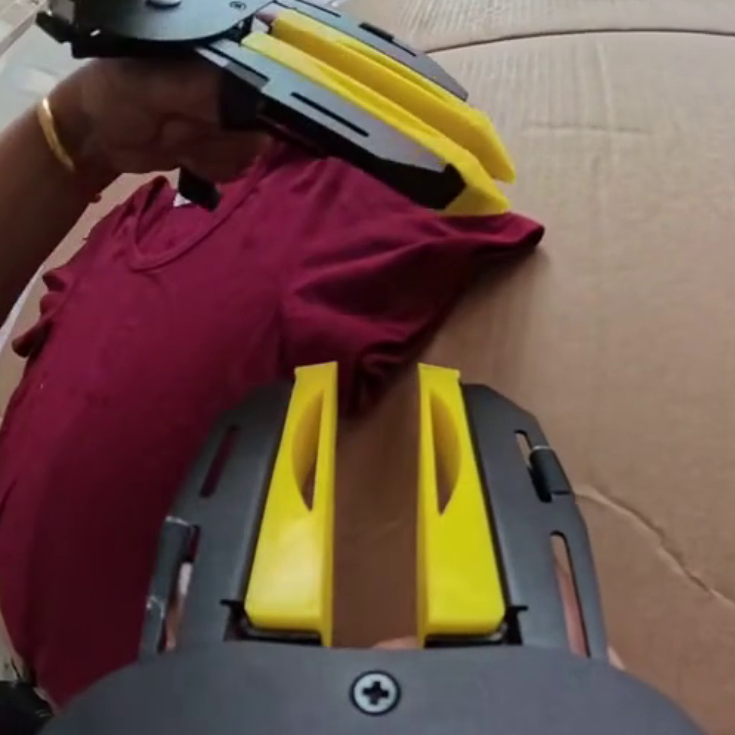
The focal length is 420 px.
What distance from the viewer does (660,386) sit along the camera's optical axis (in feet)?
0.569

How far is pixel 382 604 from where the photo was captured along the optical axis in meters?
0.191

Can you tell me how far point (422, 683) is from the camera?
4.5 centimetres

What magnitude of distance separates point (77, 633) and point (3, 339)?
74.9cm

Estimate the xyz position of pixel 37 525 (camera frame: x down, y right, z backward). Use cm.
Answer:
(16.7, -35.1, -34.1)

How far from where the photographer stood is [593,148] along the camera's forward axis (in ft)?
0.799

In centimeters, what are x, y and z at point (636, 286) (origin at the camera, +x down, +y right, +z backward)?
(-4.4, 14.6, -19.8)

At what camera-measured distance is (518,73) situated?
30.8cm

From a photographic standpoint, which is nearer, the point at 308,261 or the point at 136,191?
the point at 308,261

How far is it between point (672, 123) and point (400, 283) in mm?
236

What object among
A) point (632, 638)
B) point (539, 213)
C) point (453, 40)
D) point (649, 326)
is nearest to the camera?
point (632, 638)

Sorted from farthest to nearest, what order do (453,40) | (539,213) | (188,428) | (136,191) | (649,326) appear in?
(136,191), (453,40), (188,428), (539,213), (649,326)

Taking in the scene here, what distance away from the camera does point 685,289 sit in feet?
0.603

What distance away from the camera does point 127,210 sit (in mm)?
550

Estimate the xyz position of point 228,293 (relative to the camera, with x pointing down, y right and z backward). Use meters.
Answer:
(-0.062, -0.116, -0.336)

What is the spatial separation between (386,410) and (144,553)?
213 mm

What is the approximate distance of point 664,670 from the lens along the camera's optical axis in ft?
0.402

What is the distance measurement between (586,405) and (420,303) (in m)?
0.110

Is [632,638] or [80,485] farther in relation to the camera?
[80,485]

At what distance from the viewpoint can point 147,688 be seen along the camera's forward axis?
0.042m

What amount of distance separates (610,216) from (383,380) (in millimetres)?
171

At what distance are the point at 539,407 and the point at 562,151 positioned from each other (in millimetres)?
189

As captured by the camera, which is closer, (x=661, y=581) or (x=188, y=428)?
(x=661, y=581)
